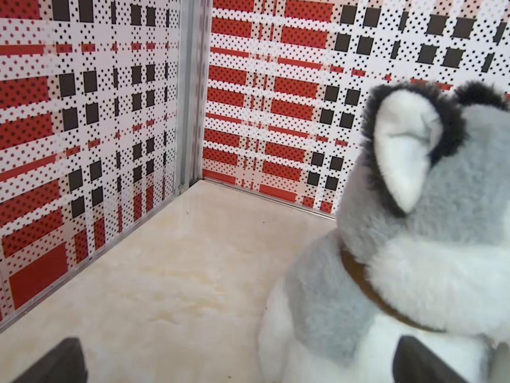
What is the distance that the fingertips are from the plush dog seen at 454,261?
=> around 10.2 cm
